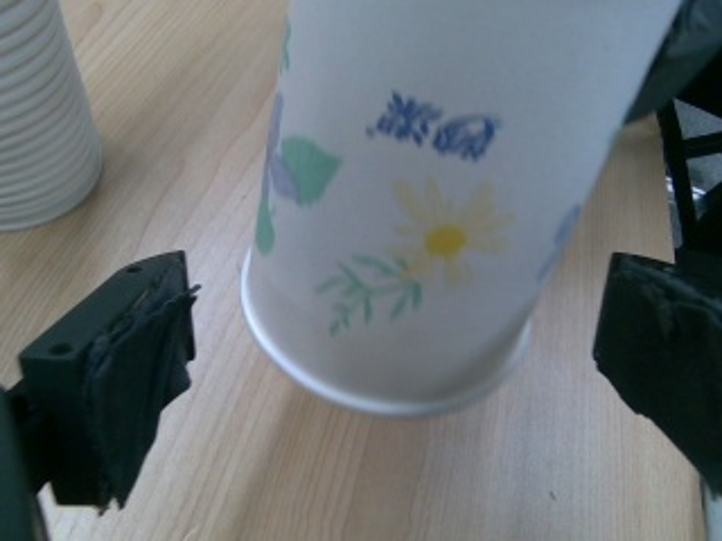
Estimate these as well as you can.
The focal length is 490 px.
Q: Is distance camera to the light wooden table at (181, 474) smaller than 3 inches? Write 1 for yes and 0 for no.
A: 0
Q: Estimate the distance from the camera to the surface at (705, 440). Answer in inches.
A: 2.8 inches
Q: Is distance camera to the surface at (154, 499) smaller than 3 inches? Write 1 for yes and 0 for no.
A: 0
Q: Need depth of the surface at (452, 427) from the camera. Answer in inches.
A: 7.6 inches
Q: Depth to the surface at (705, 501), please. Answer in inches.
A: 7.9 inches
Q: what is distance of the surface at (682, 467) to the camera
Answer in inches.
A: 8.2 inches
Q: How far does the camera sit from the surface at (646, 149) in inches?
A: 12.7 inches
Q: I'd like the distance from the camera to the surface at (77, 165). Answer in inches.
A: 7.7 inches
